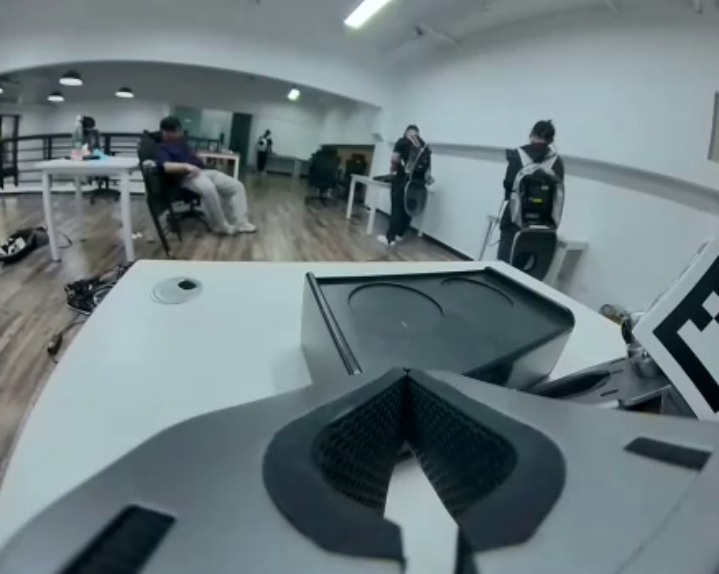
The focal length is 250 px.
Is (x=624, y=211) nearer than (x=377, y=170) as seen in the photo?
Yes

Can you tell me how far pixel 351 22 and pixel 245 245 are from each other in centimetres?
302.8

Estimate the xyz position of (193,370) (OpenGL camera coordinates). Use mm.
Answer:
(-148, -77, -206)

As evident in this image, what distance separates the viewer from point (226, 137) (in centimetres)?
403.7

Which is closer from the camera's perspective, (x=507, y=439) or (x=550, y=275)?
(x=507, y=439)

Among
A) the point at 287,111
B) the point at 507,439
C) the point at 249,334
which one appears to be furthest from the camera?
the point at 287,111

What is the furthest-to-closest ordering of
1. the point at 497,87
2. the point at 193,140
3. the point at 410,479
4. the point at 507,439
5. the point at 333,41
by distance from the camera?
the point at 193,140
the point at 333,41
the point at 497,87
the point at 410,479
the point at 507,439

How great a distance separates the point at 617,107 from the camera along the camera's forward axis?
1.005 meters

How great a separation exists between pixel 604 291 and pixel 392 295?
2330 mm

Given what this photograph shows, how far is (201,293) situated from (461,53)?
3.914 metres

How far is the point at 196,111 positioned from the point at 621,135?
19.570 feet

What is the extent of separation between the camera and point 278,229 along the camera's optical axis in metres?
2.853

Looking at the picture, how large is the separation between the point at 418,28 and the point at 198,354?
154.52 inches

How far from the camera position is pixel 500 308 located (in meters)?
0.228

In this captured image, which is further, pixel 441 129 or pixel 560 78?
pixel 441 129

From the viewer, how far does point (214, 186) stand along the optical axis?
2236 mm

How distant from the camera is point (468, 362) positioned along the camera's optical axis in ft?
0.510

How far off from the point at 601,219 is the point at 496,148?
1372 millimetres

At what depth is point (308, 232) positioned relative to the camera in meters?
2.947

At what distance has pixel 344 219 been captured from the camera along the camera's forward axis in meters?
3.727

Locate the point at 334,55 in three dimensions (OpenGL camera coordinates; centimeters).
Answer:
(-55.1, 363.4, -298.5)

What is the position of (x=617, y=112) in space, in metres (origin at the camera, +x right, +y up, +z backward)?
(2.026, 1.342, -1.020)

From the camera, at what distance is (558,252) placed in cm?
147.0
